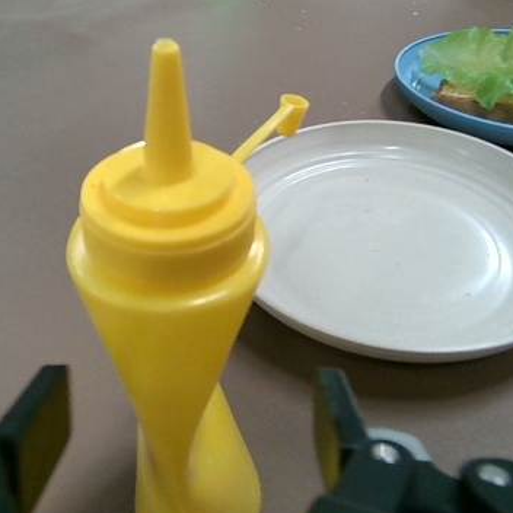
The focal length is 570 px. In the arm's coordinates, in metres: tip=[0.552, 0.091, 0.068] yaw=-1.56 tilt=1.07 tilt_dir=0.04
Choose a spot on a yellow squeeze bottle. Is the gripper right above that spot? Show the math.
Yellow squeeze bottle: at (172, 271)
Going straight down, the gripper lands at: (195, 391)
Error right in the image ≈ 0.003 m
Error up in the image ≈ -0.017 m, ignoring height (the point only appears above the landing spot because of the viewpoint)
Image right, in the arm's axes = (cos(yaw), sin(yaw)) = (cos(-1.56), sin(-1.56)) = (0.011, -1.000)
Image up, in the arm's axes = (-sin(yaw), cos(yaw)) = (1.000, 0.011)
Move = error right × image right + error up × image up = 0.003 × (0.011, -1.000) + (-0.017) × (1.000, 0.011) = (-0.017, -0.003) m
Target = tip + move = (0.552, 0.091) + (-0.017, -0.003) = (0.535, 0.088) m
Distance to move = √((-0.017)² + (-0.003)²) = 0.017 m
Lined up (within 0.02 m)? 0.017 < 0.02, so yes
